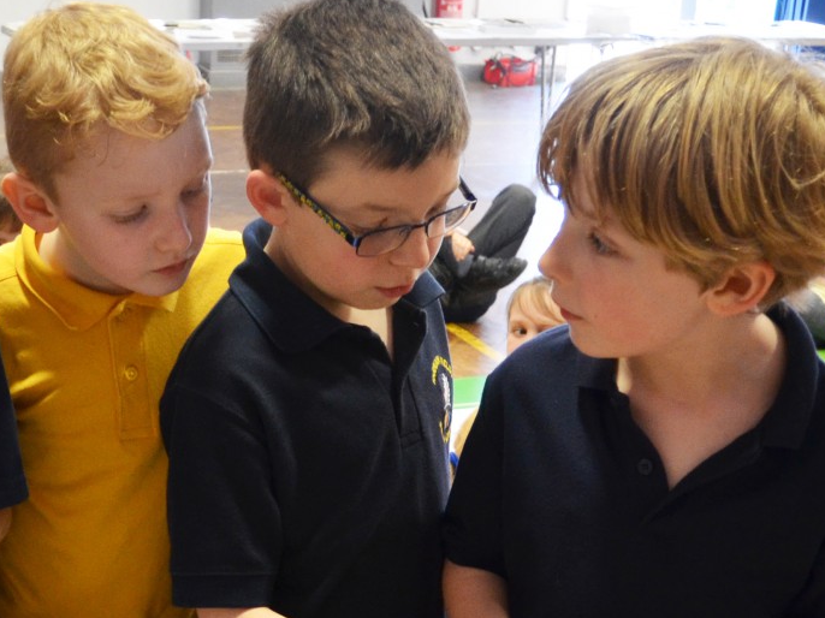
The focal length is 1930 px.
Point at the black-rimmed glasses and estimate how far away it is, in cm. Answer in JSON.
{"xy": [384, 236], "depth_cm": 119.6}
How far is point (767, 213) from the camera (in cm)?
109.2
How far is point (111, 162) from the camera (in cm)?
121.7
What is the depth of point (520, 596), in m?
1.258
